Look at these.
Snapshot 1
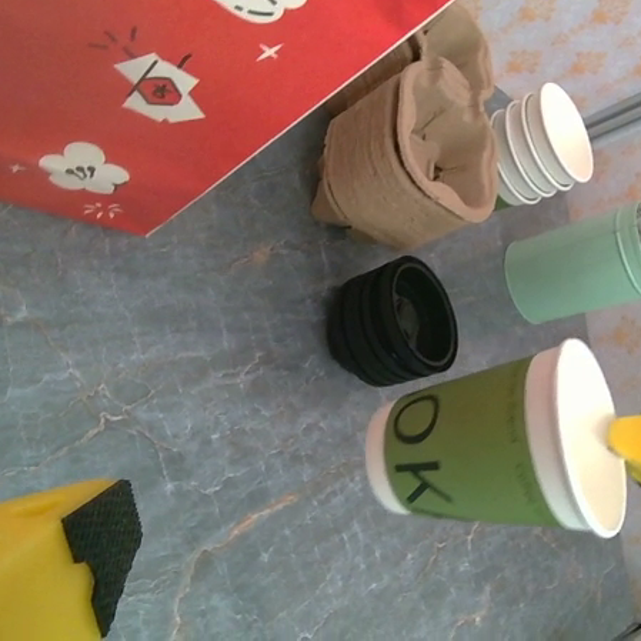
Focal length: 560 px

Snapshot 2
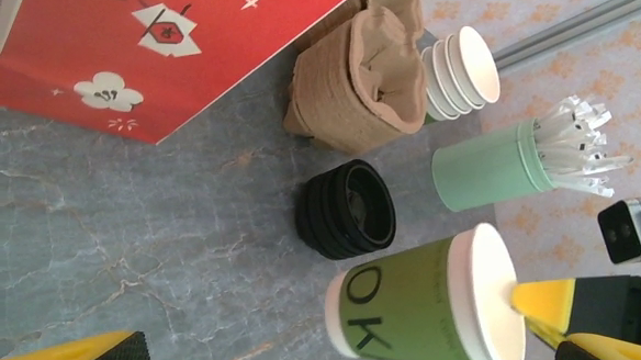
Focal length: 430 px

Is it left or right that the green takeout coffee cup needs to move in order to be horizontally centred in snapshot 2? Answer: left
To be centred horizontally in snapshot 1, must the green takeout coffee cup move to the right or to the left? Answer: left
